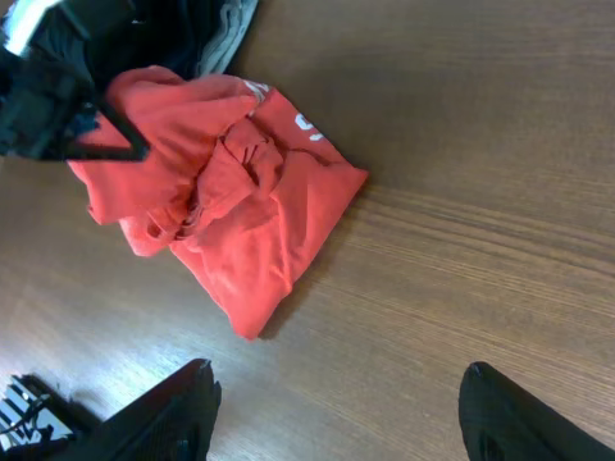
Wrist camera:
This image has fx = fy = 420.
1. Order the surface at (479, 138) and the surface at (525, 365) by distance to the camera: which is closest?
I'd say the surface at (525, 365).
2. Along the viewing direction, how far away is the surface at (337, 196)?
40.4 centimeters.
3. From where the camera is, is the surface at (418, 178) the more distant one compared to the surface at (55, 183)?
No.
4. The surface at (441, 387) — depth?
I'd estimate 32.3 centimeters.
